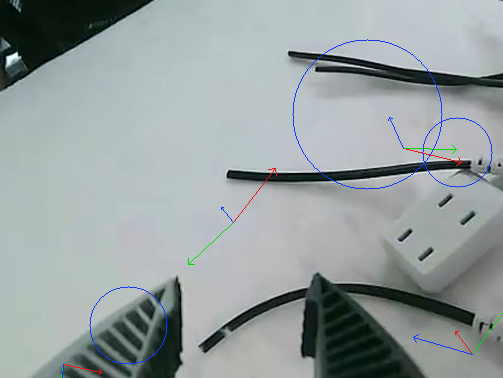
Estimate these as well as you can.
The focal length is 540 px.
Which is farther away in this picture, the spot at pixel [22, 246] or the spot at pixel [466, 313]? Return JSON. {"result": "spot at pixel [22, 246]"}
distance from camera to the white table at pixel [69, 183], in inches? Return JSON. {"result_in": 13.7}
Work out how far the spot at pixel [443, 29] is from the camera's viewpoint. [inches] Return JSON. {"result_in": 12.1}
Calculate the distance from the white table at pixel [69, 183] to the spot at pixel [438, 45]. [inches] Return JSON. {"result_in": 9.4}
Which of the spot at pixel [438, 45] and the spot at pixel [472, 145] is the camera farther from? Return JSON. {"result": "spot at pixel [438, 45]"}
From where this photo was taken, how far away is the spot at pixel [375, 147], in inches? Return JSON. {"result_in": 11.0}
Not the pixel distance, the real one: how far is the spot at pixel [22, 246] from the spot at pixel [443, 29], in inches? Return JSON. {"result_in": 11.0}
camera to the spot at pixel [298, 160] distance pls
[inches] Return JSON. {"result_in": 11.5}
